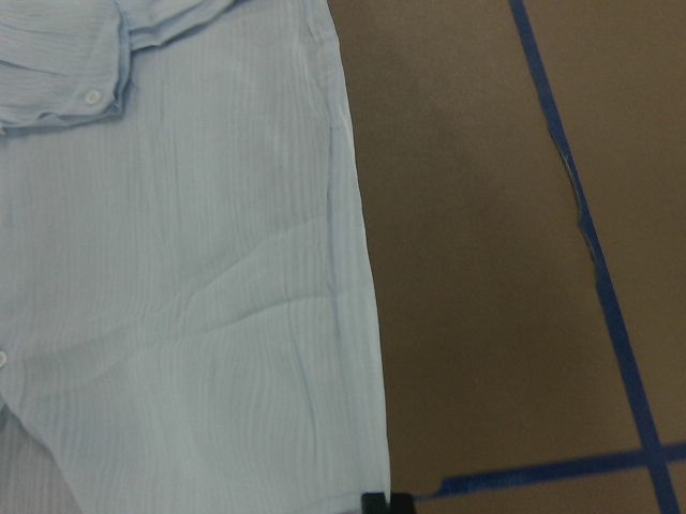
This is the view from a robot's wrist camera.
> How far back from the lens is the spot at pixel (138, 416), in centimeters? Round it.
31
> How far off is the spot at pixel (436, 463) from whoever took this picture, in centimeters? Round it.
29
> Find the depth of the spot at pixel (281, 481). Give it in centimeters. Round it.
27
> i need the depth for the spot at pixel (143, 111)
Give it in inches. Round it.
15
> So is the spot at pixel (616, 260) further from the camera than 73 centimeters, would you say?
Nope
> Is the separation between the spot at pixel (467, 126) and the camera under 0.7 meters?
Yep
